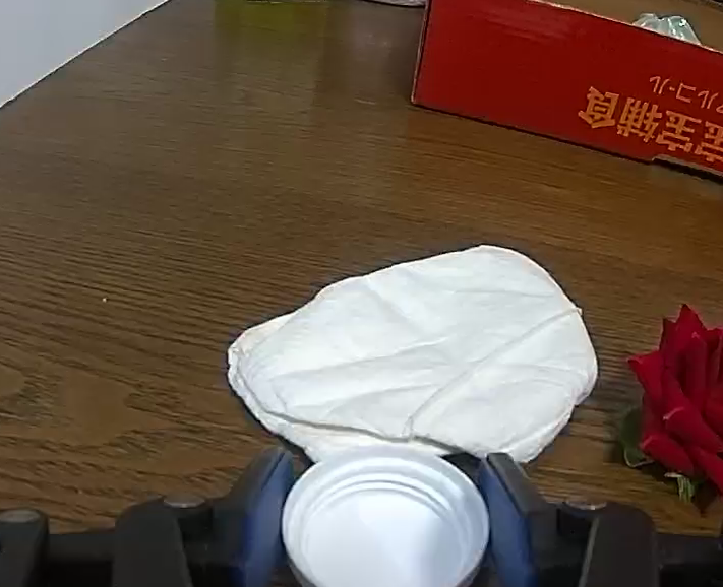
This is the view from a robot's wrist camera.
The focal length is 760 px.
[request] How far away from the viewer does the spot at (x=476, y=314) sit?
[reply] Somewhere near 8.7 inches.
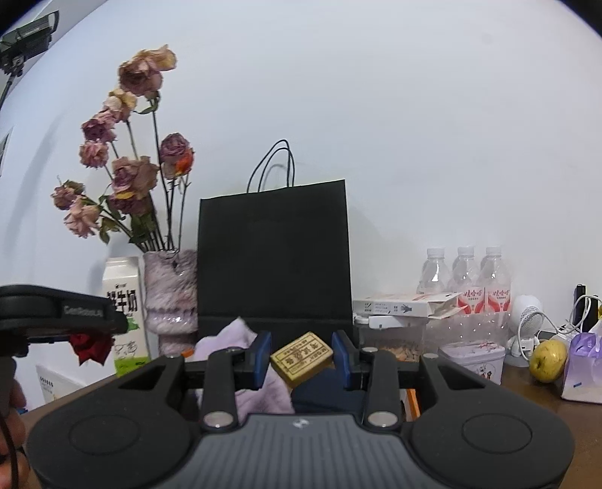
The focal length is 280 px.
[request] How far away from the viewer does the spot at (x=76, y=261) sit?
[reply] Somewhere near 25.5 inches.
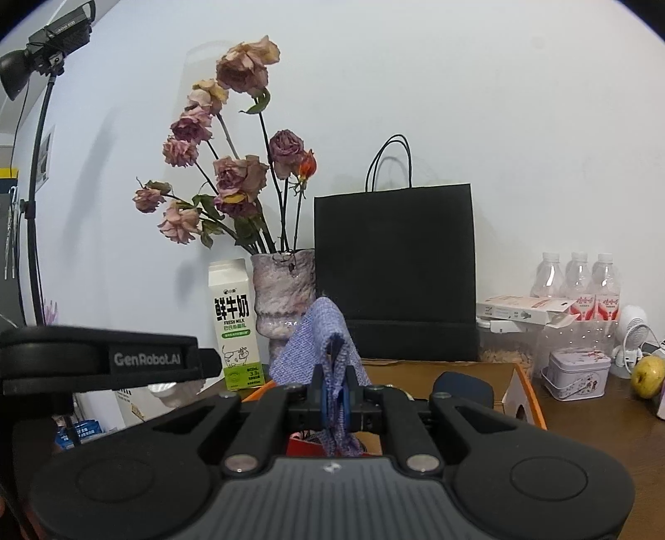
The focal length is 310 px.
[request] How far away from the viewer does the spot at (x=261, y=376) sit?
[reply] Somewhere near 21.5 inches.
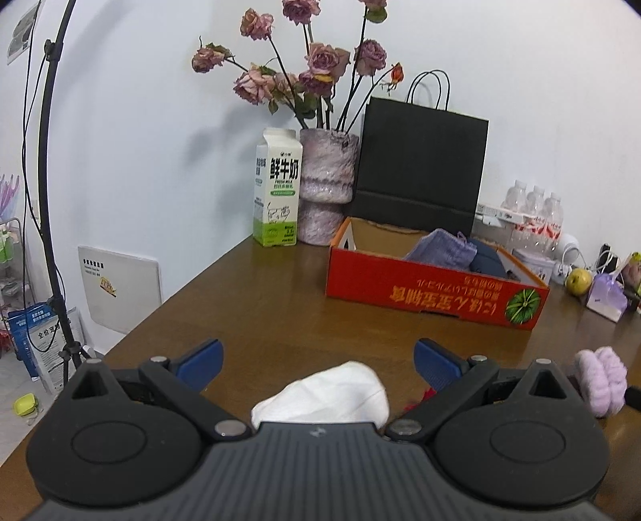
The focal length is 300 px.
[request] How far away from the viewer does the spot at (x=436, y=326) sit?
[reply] Somewhere near 14.1 inches.
